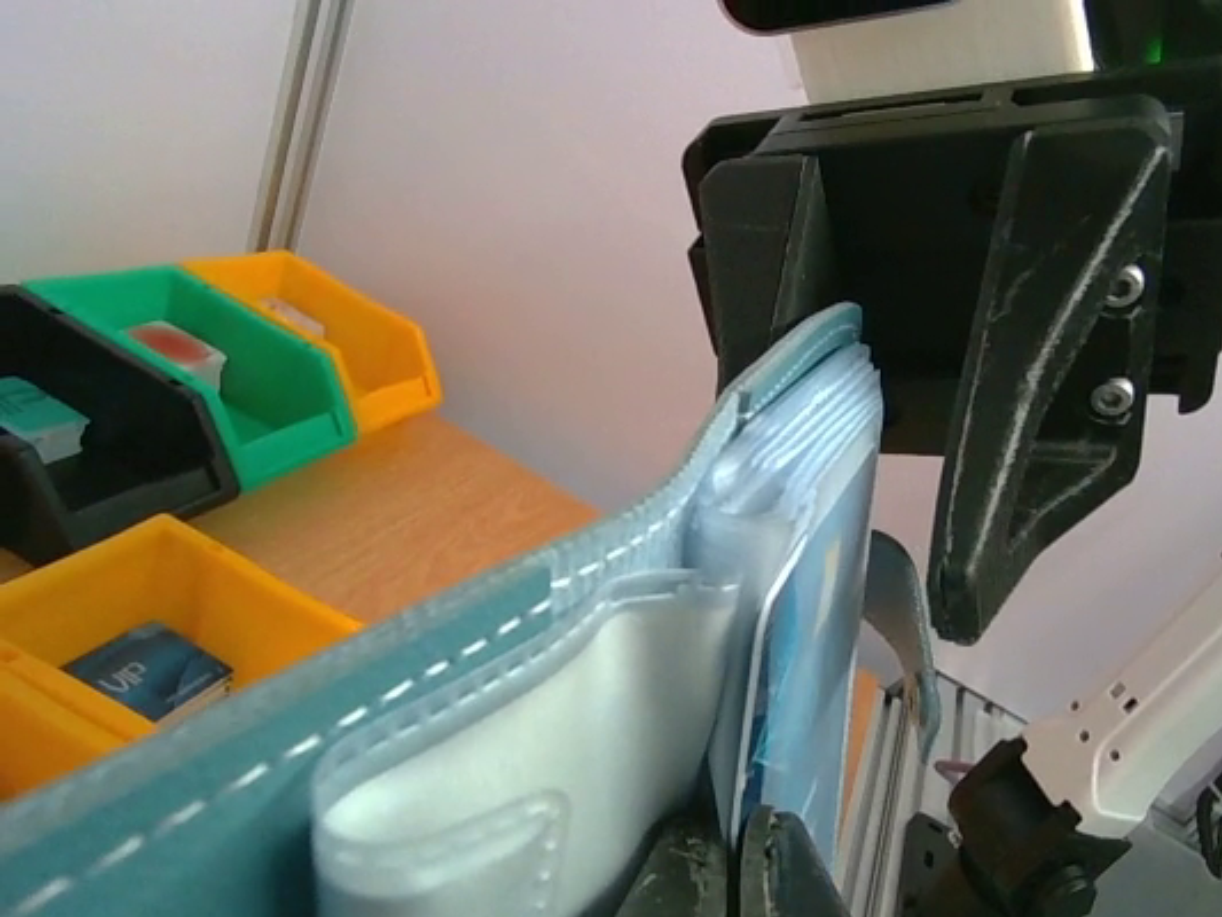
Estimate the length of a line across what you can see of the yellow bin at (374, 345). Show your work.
Actual size ≈ 19.0 cm
Edges: (257, 254), (423, 412)
Size in the image = √((423 - 257)² + (412 - 254)²) = 229 px
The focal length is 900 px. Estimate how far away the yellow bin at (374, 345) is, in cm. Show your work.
Distance from the camera = focal length × actual size / size in the image = 900 × 19.0 / 229 = 74.7 cm
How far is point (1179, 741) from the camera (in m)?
0.444
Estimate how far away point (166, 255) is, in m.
0.741
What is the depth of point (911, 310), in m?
0.173
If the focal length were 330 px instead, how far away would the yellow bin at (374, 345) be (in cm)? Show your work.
Distance from the camera = focal length × actual size / size in the image = 330 × 19.0 / 229 = 27.4 cm
